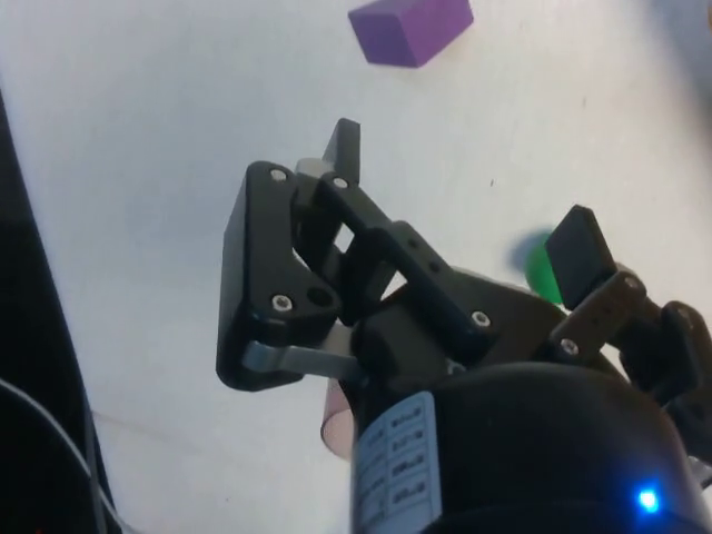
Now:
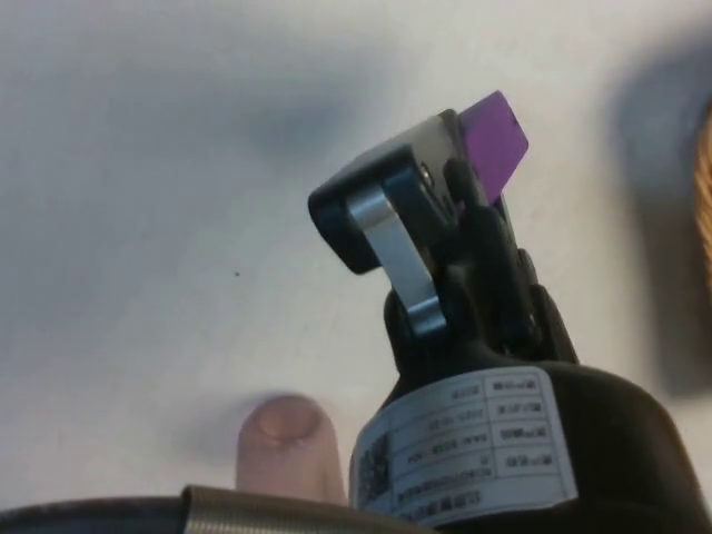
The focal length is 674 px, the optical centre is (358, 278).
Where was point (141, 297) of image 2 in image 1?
[224, 212]
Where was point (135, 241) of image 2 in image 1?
[208, 163]
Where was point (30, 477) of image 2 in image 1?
[175, 370]
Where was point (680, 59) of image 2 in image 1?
out of view
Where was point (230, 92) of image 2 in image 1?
[254, 19]
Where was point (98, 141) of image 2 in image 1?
[160, 79]
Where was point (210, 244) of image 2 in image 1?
[269, 159]
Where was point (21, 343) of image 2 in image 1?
[143, 257]
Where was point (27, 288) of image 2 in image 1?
[136, 210]
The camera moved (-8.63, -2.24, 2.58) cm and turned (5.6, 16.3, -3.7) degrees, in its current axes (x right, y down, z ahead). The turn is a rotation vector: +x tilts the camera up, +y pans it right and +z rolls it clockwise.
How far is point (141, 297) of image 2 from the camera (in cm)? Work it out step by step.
Match in image 1: (224, 212)
Lens distortion: small
Corrected for the turn = (224, 212) rotated by (-5.6, -16.3, 3.7) degrees = (11, 259)
Shift in x = 11 − 141 = -130 px
Pixels from centre = 11 − 358 = -347 px
Depth = (focal length × move right − pixels from centre × move ahead) / shift = (674 × (-8.63) − (-347) × 2.58) / (-130) = (-5816.62 − (-895.26)) / (-130) = -4921.36 / (-130) = 37.9 cm
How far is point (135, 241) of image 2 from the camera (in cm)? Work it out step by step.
Match in image 1: (208, 163)
Lens distortion: small
Corrected for the turn = (208, 163) rotated by (-5.6, -16.3, 3.7) degrees = (-3, 204)
Shift in x = -3 − 135 = -138 px
Pixels from centre = -3 − 358 = -361 px
Depth = (focal length × move right − pixels from centre × move ahead) / shift = (674 × (-8.63) − (-361) × 2.58) / (-138) = (-5816.62 − (-931.38)) / (-138) = -4885.24 / (-138) = 35.4 cm
